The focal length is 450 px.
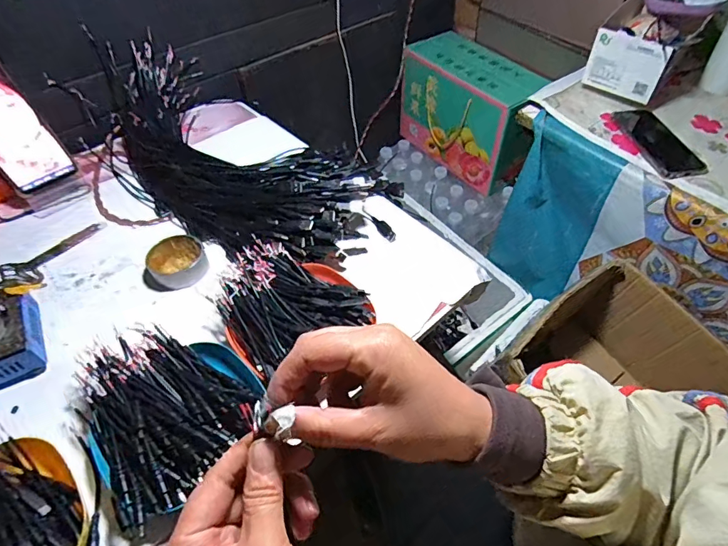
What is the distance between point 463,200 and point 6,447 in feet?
2.996

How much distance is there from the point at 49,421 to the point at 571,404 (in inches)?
18.10

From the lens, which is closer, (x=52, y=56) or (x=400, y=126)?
(x=52, y=56)

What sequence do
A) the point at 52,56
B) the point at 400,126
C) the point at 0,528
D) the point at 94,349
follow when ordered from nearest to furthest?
1. the point at 0,528
2. the point at 94,349
3. the point at 52,56
4. the point at 400,126

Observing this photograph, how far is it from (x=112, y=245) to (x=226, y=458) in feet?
1.467

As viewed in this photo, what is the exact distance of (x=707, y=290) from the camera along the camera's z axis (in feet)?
2.088

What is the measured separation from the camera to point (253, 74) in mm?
833

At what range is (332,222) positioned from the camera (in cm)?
54.1

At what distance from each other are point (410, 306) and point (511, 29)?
765 millimetres

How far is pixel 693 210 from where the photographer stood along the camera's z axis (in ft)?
1.943

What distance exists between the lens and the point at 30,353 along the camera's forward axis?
47.7 centimetres

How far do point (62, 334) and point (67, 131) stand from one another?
334 millimetres

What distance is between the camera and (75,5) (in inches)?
25.20

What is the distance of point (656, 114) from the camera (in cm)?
69.1

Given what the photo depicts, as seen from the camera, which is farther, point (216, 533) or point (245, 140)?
point (245, 140)

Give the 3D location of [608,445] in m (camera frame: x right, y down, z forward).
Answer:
(0.146, 0.103, 0.257)

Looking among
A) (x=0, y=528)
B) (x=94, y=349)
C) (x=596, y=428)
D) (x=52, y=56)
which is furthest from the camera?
(x=52, y=56)

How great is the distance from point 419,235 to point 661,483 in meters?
0.390

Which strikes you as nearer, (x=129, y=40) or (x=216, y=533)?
(x=216, y=533)

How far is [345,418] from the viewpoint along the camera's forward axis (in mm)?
248

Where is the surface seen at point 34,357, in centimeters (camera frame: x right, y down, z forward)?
(-32.4, 8.4, 48.0)

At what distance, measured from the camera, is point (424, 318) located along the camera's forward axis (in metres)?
0.506

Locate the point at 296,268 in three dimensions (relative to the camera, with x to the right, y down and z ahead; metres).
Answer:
(-0.073, -0.005, 0.508)
